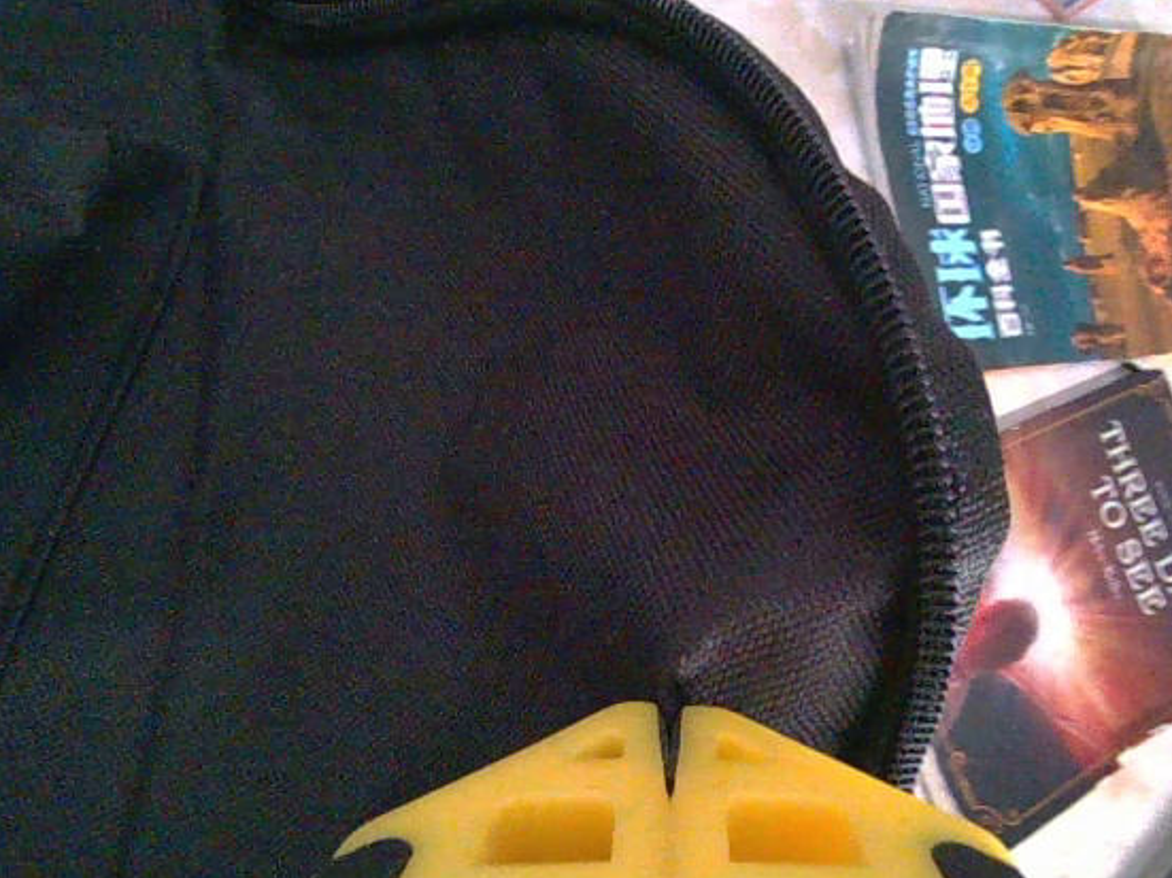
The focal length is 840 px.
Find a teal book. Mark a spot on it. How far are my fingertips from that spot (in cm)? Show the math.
Where the fingertips would meet: at (671, 752), depth ≈ 9.4 cm
Teal book: at (1083, 186), depth ≈ 40.5 cm
Ahead = object depth - fingertip depth = 40.5 - 9.4 = 31.1 cm
Right of the fingertips ≈ 20.4 cm
Down from the fingertips ≈ -16.2 cm
Straight-line distance = sqrt(ahead^2 + right^2 + down^2) = sqrt(31.1^2 + 20.4^2 + (-16.2)^2) = 40.6 cm
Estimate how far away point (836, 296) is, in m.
0.102
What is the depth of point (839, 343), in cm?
10.3
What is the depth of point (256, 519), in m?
0.178
